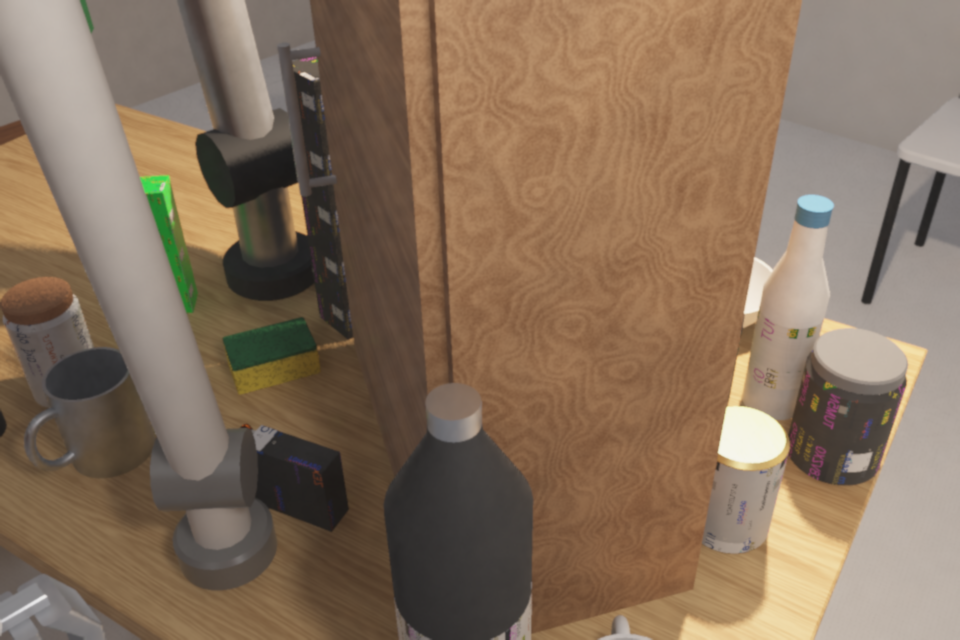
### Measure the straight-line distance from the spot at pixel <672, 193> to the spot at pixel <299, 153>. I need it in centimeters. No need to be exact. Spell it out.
forty-three centimetres

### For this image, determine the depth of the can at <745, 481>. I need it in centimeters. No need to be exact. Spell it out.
seventy-four centimetres

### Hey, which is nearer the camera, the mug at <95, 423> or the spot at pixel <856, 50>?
the mug at <95, 423>

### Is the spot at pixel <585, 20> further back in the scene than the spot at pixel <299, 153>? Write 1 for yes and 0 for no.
0

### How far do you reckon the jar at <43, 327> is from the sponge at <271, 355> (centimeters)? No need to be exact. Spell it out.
twenty-two centimetres

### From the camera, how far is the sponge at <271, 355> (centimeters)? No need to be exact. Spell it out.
ninety-seven centimetres

